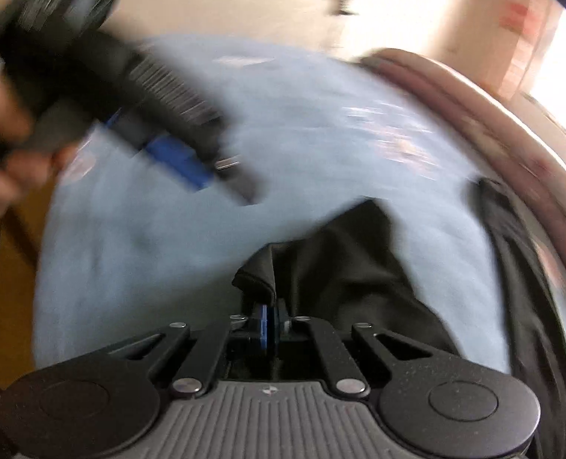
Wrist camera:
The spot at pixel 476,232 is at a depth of 38.0 centimetres.
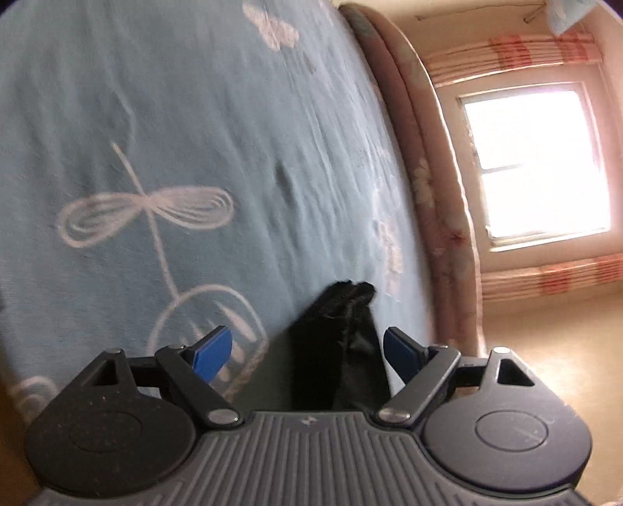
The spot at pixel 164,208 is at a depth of 15.1 centimetres.
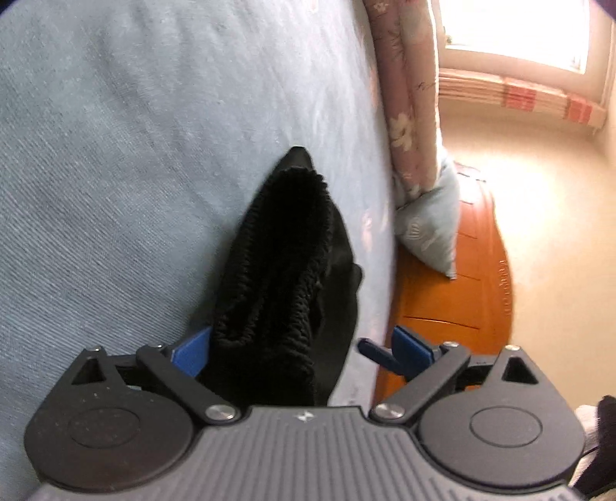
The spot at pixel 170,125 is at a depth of 11.1 centimetres.
